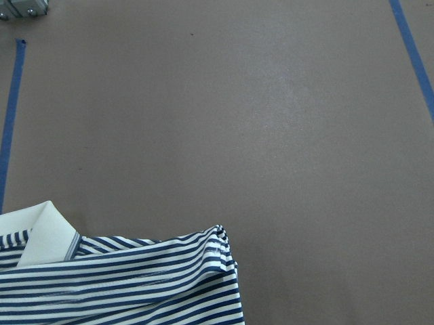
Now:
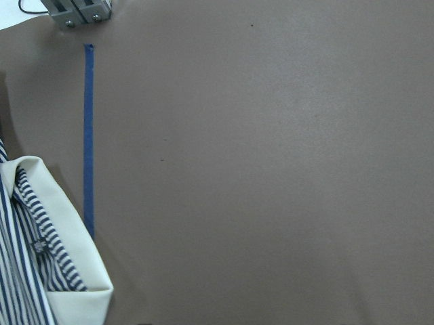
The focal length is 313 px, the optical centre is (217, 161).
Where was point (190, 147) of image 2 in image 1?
[113, 157]
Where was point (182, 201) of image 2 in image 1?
[96, 214]
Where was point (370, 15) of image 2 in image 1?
[311, 33]
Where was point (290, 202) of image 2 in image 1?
[208, 221]
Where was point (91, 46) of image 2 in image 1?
[24, 42]
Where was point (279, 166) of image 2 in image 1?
[201, 183]
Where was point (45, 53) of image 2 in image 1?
out of view
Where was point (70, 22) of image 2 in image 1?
[2, 14]
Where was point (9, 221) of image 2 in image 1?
out of view
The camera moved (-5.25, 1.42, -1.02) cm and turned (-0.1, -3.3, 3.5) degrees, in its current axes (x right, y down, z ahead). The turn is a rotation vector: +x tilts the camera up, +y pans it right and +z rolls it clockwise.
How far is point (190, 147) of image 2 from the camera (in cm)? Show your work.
In image 1: (113, 157)
Lens distortion: small
Corrected for the turn = (113, 157) rotated by (0.1, 3.3, -3.5) degrees = (133, 162)
Disparity in x = 133 - 190 = -57 px
Pixels from centre = 133 - 217 = -84 px
Depth = (focal length * move right - pixels from centre * move ahead) / disparity = (313 * (-5.25) - (-84) * (-1.02)) / (-57) = (-1643.25 - 85.68) / (-57) = -1728.93 / (-57) = 30.3 cm
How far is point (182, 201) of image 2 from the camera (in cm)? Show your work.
In image 1: (96, 214)
Lens distortion: small
Corrected for the turn = (96, 214) rotated by (0.1, 3.3, -3.5) degrees = (120, 219)
Disparity in x = 120 - 182 = -62 px
Pixels from centre = 120 - 217 = -97 px
Depth = (focal length * move right - pixels from centre * move ahead) / disparity = (313 * (-5.25) - (-97) * (-1.02)) / (-62) = (-1643.25 - 98.94) / (-62) = -1742.19 / (-62) = 28.1 cm
